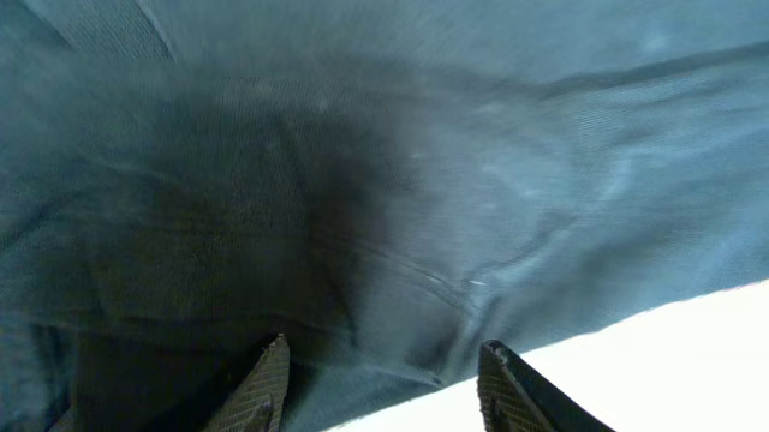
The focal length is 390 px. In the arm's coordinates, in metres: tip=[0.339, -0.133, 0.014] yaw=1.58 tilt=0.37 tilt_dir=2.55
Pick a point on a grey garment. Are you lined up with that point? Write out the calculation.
Grey garment: pixel (397, 180)
Going straight down, the gripper lands at: (364, 312)
Error right in the image: about 0.010 m
Error up in the image: about 0.041 m
Image right, in the arm's axes = (cos(yaw), sin(yaw)) = (cos(1.58), sin(1.58)) = (-0.009, 1.000)
Image up, in the arm's axes = (-sin(yaw), cos(yaw)) = (-1.000, -0.009)
Move = error right * image right + error up * image up = 0.010 * (-0.009, 1.000) + 0.041 * (-1.000, -0.009) = (-0.041, 0.010) m
New position = tip + move = (0.339, -0.133) + (-0.041, 0.010) = (0.298, -0.123) m
Distance to move = sqrt((-0.041)^2 + 0.010^2) = 0.042 m
Lined up (within 0.02 m)? 0.042 >= 0.02, so no
